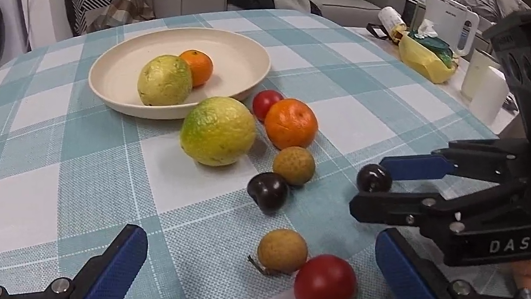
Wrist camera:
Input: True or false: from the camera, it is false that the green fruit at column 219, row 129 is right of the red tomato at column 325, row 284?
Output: true
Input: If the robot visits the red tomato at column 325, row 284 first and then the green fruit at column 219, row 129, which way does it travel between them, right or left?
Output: left
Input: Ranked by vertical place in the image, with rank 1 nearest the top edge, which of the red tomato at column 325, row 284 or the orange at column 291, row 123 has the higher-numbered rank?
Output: the red tomato
